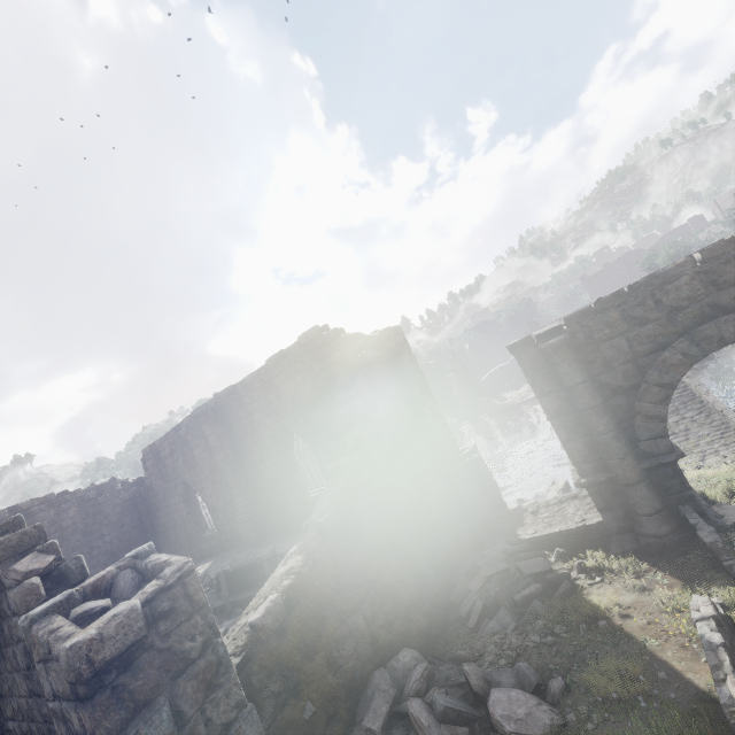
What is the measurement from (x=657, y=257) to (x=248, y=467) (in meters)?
45.1

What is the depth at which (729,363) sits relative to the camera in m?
26.2

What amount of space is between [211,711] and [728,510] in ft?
36.7

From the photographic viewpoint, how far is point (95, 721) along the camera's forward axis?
11.7 feet

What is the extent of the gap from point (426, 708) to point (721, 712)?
144 inches

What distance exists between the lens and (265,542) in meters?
15.8

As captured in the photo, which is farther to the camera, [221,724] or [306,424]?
[306,424]

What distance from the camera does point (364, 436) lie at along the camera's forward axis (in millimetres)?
9508

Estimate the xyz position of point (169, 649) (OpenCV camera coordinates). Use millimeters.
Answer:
(-2264, 3222, 4199)

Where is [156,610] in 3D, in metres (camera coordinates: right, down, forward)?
(-2.44, 2.81, 4.25)

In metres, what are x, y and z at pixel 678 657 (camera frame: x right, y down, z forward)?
(4.60, 4.29, 5.44)

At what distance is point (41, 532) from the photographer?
6.25m

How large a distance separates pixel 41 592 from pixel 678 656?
30.6 feet

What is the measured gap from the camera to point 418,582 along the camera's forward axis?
855 cm

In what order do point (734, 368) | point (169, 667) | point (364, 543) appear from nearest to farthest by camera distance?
point (169, 667) → point (364, 543) → point (734, 368)

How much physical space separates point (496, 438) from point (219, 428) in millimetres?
27064

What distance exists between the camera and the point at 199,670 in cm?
434

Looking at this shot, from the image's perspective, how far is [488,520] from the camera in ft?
39.9

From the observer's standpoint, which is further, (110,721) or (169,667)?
(169,667)

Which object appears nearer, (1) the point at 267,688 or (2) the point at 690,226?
(1) the point at 267,688

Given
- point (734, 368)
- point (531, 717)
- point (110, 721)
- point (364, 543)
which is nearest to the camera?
point (110, 721)

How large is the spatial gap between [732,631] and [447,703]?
13.4ft

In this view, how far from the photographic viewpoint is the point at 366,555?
778cm
